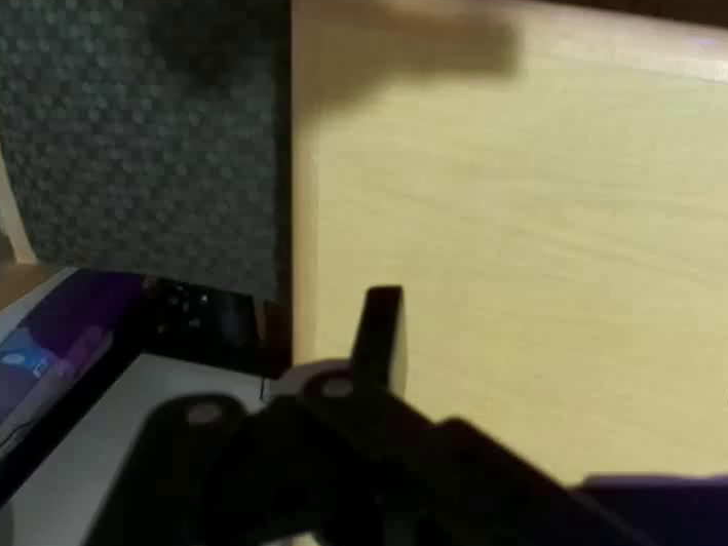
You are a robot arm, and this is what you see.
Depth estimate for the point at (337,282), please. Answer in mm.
553
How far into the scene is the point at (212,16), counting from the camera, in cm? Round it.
81
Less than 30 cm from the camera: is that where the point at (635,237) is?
No
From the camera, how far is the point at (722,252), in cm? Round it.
45
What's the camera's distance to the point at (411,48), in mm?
455
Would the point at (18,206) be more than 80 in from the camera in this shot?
No
